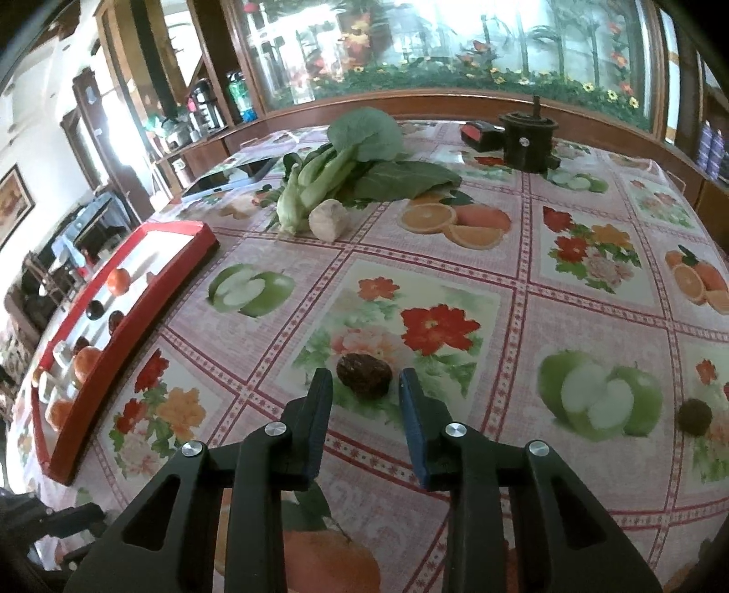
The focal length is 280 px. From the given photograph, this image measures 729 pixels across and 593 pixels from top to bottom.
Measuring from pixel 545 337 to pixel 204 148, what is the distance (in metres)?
1.68

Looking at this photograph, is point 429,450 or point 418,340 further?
point 418,340

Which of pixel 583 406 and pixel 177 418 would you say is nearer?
pixel 583 406

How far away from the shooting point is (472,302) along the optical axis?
0.15 metres

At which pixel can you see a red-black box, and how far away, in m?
(479, 132), 0.278 m

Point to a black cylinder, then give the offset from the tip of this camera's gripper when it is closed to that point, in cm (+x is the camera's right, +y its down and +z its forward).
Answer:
(529,139), offset (17.4, -20.9, 8.9)

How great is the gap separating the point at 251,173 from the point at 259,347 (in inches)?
12.33

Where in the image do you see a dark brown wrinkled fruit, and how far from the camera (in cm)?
(365, 375), 12.2 cm

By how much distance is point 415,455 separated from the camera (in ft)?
0.26

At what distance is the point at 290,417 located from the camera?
88 millimetres

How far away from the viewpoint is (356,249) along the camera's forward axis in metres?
0.20

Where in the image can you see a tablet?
(233, 178)

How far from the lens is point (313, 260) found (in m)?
0.20

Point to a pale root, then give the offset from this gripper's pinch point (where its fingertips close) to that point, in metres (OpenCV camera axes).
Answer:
(329, 219), offset (-0.025, -0.098, 0.069)

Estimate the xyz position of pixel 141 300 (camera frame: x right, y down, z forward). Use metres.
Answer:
(-0.177, -0.003, 0.174)

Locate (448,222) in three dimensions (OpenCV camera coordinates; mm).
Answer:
(66, -63, 204)

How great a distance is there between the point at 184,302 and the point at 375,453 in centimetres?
19.6

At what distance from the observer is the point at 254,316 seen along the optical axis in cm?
17.6

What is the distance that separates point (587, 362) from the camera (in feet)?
0.36

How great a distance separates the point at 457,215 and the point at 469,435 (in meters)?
0.18

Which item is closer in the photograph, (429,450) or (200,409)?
(429,450)

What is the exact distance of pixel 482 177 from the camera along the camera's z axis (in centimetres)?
24.6

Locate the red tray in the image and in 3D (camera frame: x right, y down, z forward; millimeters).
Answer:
(141, 303), at (-178, -1, 174)
